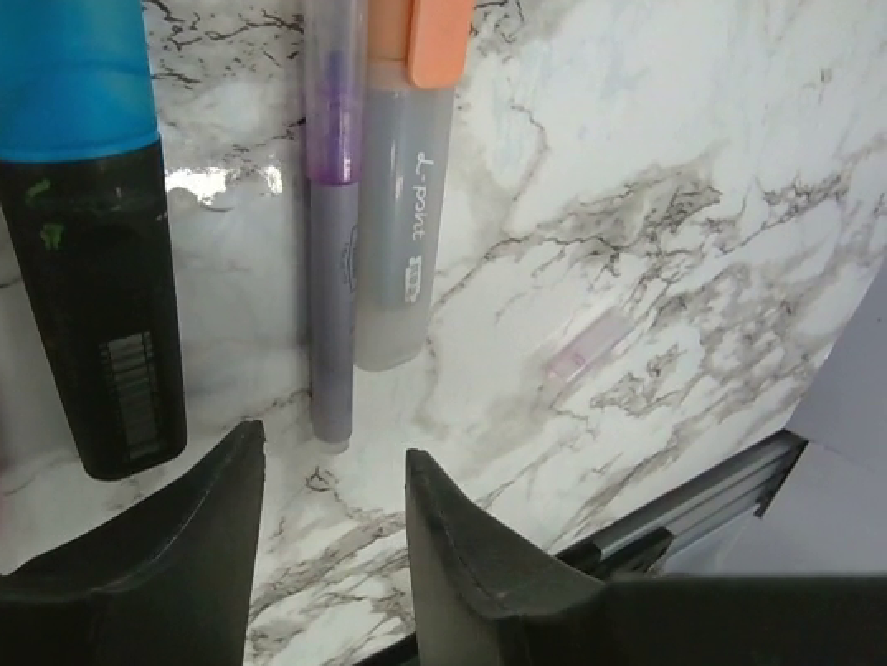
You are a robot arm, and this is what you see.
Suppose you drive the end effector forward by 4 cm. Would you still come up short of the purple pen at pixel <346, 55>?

Yes.

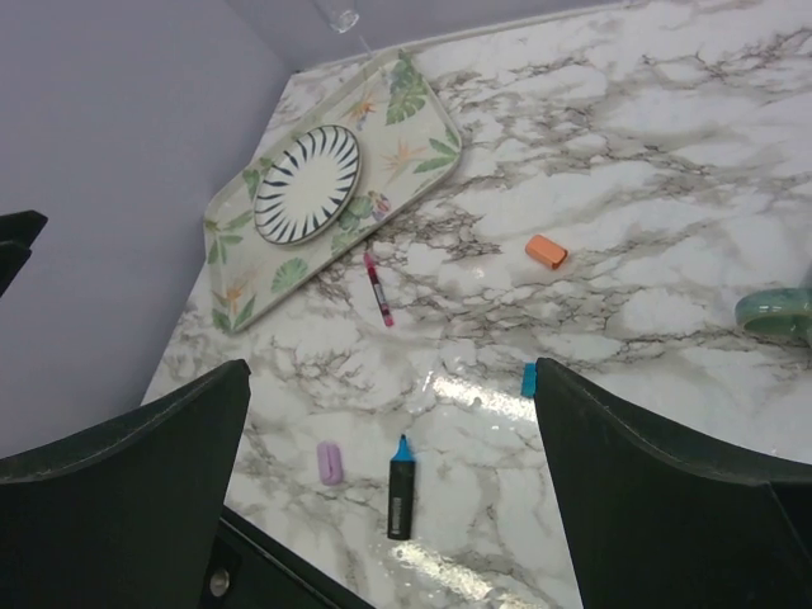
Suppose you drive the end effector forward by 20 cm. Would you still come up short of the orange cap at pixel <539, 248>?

Yes.

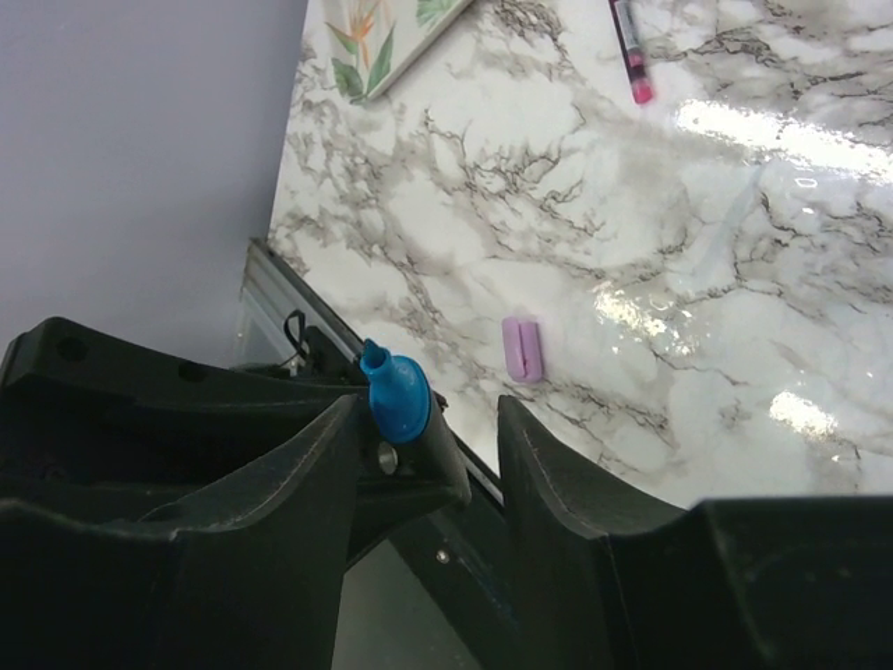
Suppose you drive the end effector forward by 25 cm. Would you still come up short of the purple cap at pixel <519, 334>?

No.

